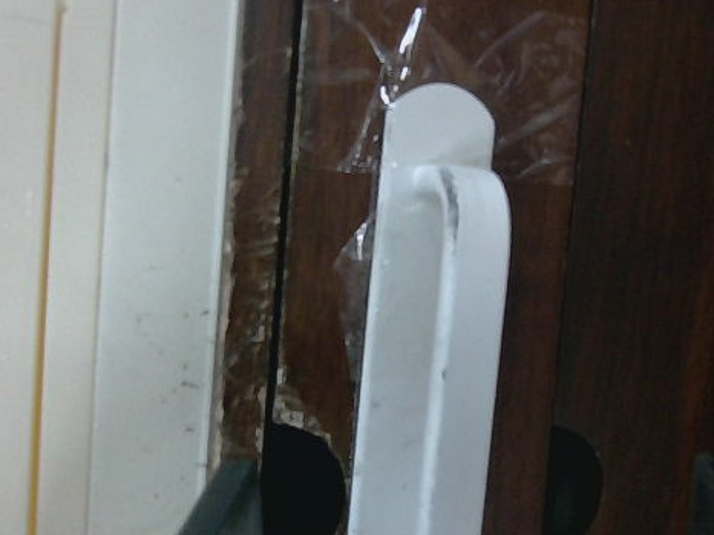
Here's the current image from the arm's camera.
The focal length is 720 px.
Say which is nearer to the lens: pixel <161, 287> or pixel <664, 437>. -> Pixel <161, 287>
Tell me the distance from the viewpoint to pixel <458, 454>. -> 16 centimetres
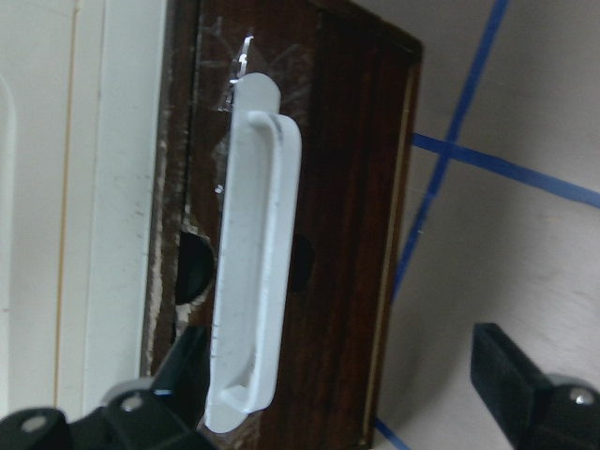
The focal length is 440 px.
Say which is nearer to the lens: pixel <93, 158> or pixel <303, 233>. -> Pixel <93, 158>
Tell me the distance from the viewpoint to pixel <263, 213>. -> 25 centimetres
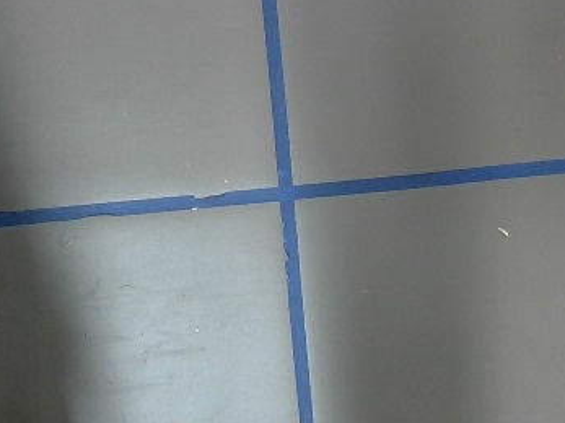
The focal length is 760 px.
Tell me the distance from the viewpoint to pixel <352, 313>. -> 54 centimetres
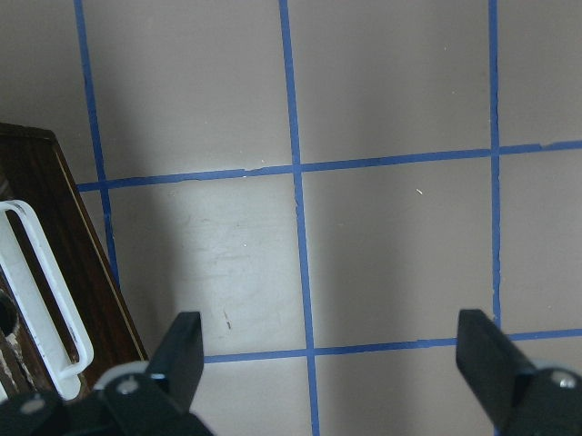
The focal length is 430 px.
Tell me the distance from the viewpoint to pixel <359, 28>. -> 50 centimetres
